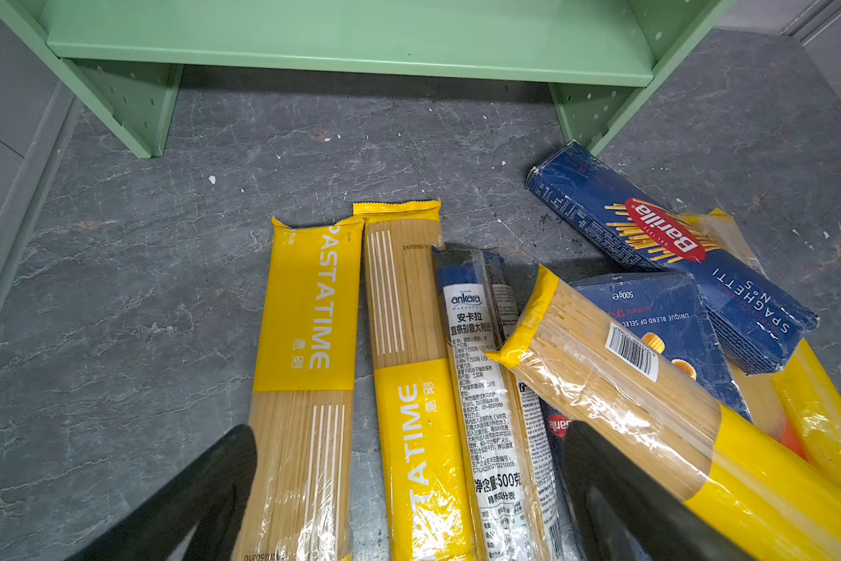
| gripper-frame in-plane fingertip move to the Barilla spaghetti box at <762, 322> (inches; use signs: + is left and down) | (-12.0, 2.9) |
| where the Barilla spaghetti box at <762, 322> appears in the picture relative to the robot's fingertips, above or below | above |
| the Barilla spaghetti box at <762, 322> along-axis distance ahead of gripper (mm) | 160 |
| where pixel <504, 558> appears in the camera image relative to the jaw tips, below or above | below |
